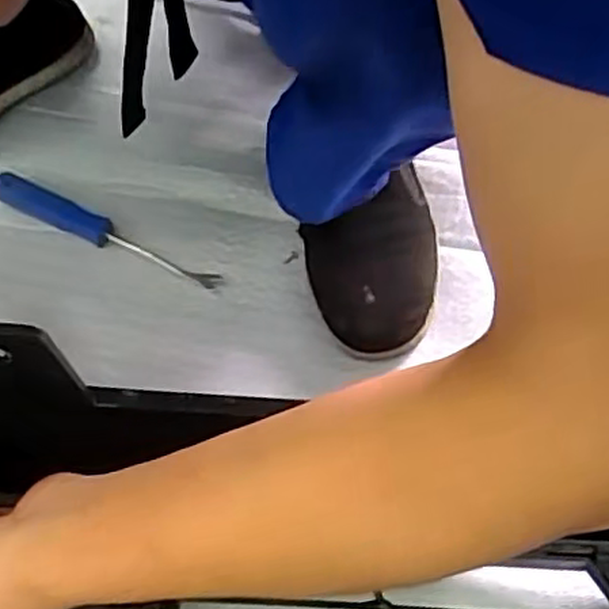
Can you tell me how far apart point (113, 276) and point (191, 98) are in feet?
0.59

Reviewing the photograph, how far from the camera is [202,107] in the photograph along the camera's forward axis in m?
0.66

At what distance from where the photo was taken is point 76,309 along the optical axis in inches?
22.54

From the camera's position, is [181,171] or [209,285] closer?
[209,285]

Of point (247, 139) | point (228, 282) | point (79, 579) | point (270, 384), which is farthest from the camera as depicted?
point (247, 139)

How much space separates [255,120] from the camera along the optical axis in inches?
25.61

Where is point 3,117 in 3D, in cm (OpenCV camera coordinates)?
(-25.2, -15.7, 64.8)

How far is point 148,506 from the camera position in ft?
1.00

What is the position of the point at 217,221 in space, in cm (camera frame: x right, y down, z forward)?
(-6.8, -6.5, 60.2)

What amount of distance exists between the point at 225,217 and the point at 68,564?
13.60 inches

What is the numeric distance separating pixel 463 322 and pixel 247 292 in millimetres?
342

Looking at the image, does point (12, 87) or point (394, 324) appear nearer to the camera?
point (394, 324)

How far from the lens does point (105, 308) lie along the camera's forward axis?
574 mm

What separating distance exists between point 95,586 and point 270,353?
0.26m

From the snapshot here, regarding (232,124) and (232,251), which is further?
(232,124)

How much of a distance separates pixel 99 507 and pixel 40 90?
18.32 inches

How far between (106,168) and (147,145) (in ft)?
0.13

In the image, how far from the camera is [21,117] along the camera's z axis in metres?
0.66

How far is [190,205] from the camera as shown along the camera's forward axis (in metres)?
0.61

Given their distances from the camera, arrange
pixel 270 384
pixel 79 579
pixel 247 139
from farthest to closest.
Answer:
pixel 247 139 → pixel 270 384 → pixel 79 579

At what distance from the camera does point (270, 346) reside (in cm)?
54.1

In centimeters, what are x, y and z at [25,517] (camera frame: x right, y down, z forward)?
(-12.3, 9.4, 33.7)

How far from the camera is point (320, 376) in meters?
0.52
